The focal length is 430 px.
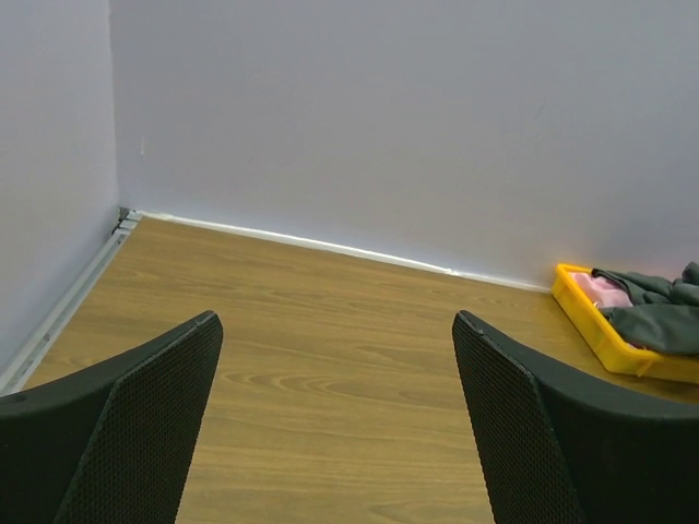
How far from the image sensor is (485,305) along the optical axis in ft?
2.542

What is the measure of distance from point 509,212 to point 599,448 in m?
0.785

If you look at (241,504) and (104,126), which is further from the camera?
(104,126)

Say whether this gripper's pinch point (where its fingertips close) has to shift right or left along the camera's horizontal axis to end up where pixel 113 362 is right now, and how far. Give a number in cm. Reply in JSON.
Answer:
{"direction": "left", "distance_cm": 4.9}

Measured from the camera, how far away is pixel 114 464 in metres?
0.084

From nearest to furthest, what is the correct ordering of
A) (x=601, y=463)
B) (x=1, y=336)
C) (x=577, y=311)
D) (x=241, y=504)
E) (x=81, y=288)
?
(x=601, y=463), (x=241, y=504), (x=1, y=336), (x=81, y=288), (x=577, y=311)

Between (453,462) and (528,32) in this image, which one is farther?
(528,32)

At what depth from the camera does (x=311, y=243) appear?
788 mm

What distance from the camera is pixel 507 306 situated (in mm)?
792

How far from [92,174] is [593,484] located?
710 mm

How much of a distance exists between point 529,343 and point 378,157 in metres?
0.400

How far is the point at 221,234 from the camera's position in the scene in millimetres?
737

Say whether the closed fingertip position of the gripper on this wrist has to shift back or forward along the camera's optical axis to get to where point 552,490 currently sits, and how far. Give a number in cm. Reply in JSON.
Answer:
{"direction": "back", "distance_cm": 7.2}

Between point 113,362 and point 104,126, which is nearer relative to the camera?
point 113,362

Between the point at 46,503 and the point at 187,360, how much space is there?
5.3cm

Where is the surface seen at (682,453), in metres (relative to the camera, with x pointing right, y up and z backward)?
(0.038, -0.022, -0.049)

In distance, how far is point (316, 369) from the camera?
544 millimetres

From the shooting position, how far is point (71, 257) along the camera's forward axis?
589 millimetres

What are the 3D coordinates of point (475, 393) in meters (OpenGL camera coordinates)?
(0.036, -0.037, -0.124)

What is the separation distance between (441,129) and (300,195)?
0.262 m

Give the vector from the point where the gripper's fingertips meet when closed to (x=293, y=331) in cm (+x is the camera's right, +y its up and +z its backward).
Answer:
(-7.5, -6.9, -43.9)

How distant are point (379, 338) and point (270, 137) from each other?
1.198 ft

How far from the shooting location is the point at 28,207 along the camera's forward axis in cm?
47.1

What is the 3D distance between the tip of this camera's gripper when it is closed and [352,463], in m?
0.355

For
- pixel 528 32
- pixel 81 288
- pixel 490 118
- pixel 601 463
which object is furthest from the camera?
pixel 490 118

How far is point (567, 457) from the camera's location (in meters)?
0.072

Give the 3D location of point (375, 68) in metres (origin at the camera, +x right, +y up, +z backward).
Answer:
(0.034, 0.299, -0.639)
